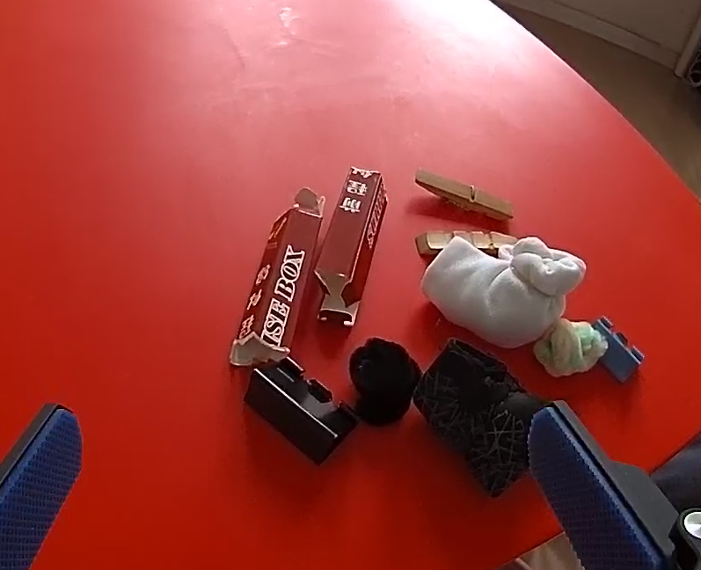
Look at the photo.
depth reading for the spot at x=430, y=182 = 29.1 cm
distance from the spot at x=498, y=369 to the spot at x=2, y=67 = 39.2 cm
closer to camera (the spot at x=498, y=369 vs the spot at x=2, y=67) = The spot at x=498, y=369
